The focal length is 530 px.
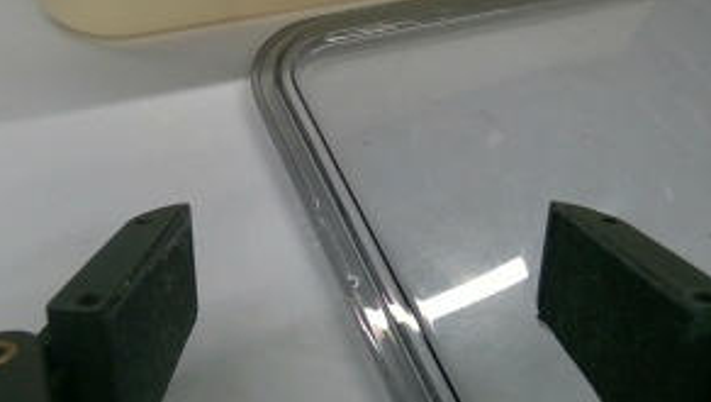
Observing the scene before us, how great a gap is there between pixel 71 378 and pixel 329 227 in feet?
0.268

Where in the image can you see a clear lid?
(578, 135)

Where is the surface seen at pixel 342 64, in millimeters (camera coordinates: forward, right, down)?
(169, -5, -43)

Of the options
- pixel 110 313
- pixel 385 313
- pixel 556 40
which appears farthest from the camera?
pixel 556 40

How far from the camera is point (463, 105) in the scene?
0.553ft

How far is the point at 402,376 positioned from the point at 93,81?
0.118m

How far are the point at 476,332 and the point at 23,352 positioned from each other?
0.098m

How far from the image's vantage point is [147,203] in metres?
0.130

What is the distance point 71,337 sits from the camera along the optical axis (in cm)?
5.9

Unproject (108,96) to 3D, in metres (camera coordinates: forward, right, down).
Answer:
(0.147, -0.071, -0.030)

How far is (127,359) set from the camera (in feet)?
0.209

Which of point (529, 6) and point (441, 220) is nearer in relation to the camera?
point (441, 220)

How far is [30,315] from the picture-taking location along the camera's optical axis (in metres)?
0.110

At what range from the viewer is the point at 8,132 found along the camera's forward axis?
13.4cm

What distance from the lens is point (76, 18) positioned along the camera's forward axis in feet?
0.484

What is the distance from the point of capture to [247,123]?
150 millimetres

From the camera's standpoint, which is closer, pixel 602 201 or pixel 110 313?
pixel 110 313

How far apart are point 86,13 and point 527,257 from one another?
140mm
